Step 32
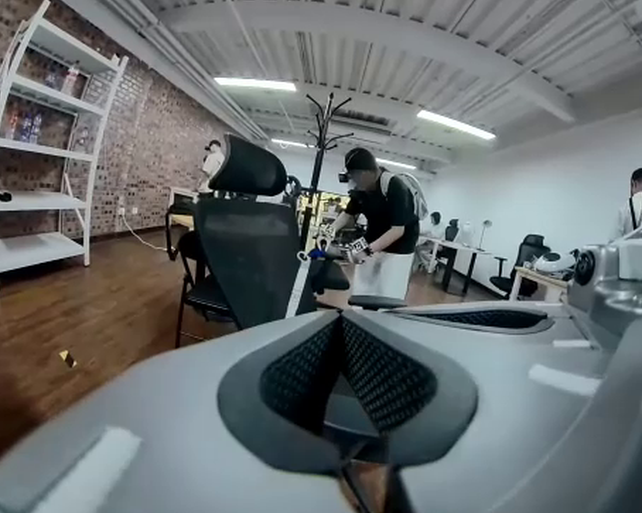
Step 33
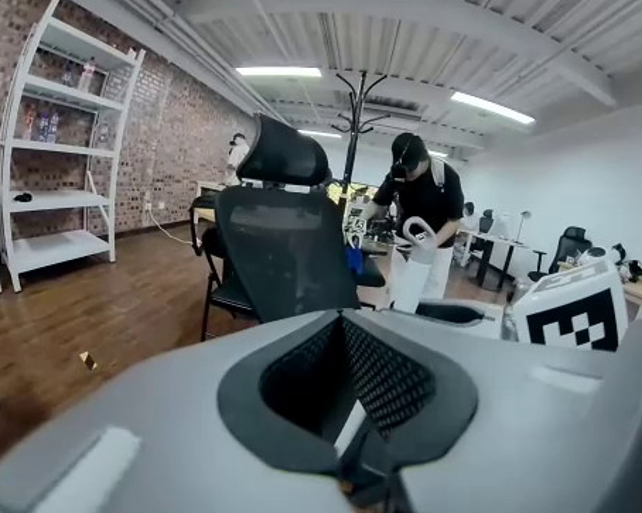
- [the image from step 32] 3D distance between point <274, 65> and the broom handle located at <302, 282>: 3.5 metres
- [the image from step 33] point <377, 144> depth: 4.2 metres
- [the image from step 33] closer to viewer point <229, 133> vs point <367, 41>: Point <367, 41>
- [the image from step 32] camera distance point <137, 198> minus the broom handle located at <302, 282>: 1.9 metres
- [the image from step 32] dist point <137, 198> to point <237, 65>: 2.5 metres
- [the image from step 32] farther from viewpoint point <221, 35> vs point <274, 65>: Point <274, 65>
